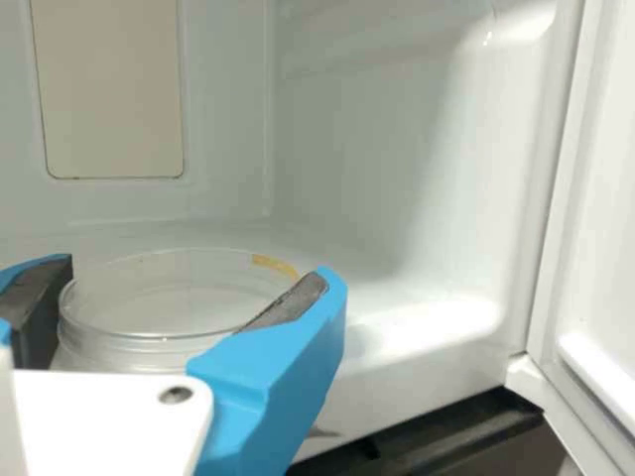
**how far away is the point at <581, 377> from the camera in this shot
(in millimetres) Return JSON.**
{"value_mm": 176}

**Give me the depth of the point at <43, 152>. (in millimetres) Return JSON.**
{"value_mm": 318}

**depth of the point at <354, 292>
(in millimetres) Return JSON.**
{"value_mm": 241}

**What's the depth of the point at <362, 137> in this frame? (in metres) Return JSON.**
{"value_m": 0.291}

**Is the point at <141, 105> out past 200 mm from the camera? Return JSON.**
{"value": true}

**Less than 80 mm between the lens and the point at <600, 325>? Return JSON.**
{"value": false}

